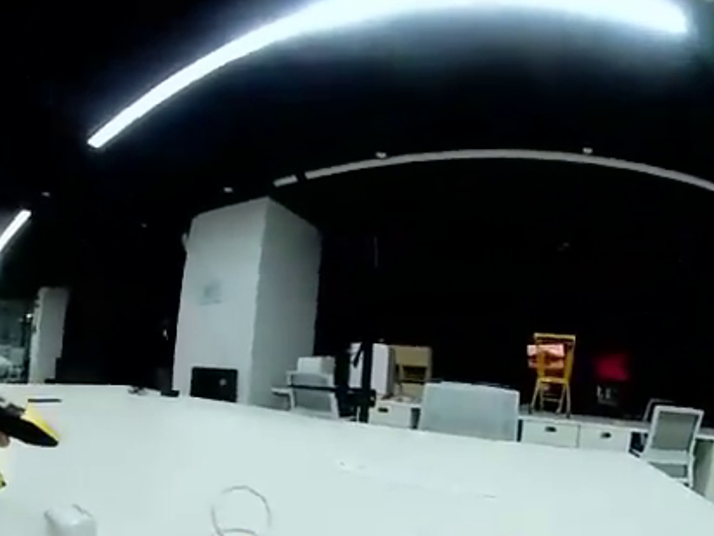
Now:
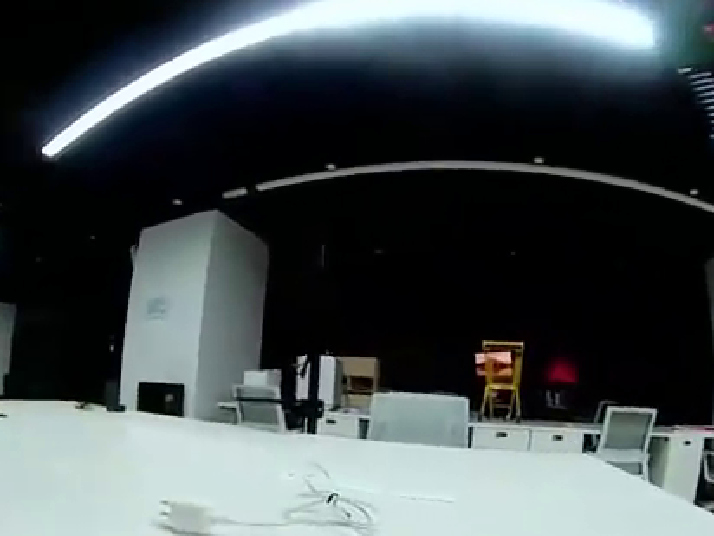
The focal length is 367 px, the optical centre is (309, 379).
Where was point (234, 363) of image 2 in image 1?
[289, 349]
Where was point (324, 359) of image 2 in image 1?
[378, 348]
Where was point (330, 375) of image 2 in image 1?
[382, 364]
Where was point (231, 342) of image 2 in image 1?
[285, 328]
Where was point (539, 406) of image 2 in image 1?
[590, 402]
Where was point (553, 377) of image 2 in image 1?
[604, 372]
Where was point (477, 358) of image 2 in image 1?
[529, 349]
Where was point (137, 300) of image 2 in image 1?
[190, 286]
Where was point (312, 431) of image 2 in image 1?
[364, 419]
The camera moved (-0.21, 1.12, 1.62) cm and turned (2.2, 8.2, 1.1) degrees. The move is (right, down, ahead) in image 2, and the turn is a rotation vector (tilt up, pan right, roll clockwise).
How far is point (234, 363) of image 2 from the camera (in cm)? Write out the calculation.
Same point in image 1: (289, 349)
Lens distortion: small
With the camera's turn undone = (289, 349) rotated by (-2.2, -8.2, -1.1) degrees = (235, 364)
Shift in x = 235 - 234 = 1 px, too small to triangulate
Depth by eye: about 330.3 cm
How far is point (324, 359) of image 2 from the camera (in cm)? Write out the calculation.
Same point in image 1: (378, 348)
Lens distortion: small
With the camera's turn undone = (378, 348) rotated by (-2.2, -8.2, -1.1) degrees = (324, 362)
Shift in y = 362 - 359 = 3 px, too small to triangulate
Depth by eye: about 263.2 cm
